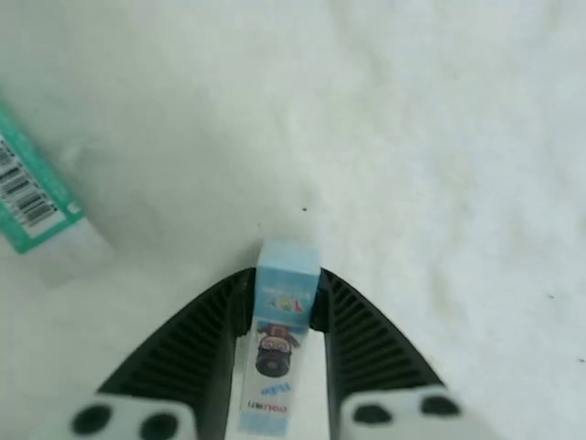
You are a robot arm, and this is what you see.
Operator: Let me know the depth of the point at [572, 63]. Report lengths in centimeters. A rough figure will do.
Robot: 11 centimeters
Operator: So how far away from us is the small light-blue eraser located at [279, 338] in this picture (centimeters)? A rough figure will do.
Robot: 12 centimeters
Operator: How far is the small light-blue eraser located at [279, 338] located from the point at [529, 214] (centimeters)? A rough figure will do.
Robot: 9 centimeters
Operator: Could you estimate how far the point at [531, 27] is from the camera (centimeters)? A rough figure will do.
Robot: 11 centimeters
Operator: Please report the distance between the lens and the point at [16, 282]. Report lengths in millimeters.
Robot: 137 millimeters
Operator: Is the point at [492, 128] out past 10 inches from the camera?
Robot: no
